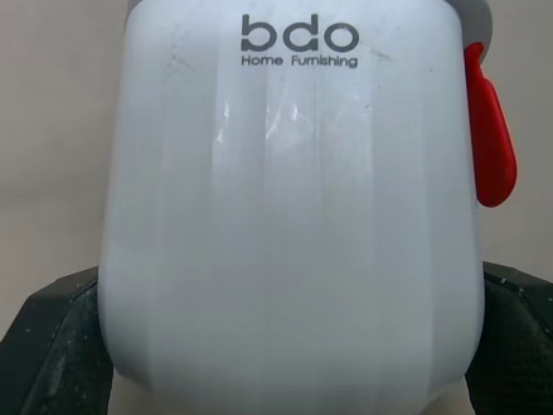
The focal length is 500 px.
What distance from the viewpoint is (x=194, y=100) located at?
8.0cm

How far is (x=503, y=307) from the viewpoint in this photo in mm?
77

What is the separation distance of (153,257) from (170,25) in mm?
40

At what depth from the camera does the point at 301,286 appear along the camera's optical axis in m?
0.069

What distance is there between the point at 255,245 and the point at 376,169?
0.021 m

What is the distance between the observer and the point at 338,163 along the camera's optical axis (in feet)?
0.246

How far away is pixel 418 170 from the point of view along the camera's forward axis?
0.249 feet

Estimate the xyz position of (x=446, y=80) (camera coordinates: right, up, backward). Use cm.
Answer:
(2.8, 2.1, -8.4)

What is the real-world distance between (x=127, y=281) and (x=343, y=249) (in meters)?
0.032

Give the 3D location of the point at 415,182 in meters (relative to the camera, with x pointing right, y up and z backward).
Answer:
(0.021, 0.004, -0.075)

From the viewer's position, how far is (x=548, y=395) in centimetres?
6.5

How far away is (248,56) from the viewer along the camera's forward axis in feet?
0.269

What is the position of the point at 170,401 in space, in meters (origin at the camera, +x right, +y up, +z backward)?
(-0.015, -0.027, -0.067)

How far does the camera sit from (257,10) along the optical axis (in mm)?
85

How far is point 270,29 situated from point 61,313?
0.056 metres

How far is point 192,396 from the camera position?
0.066m
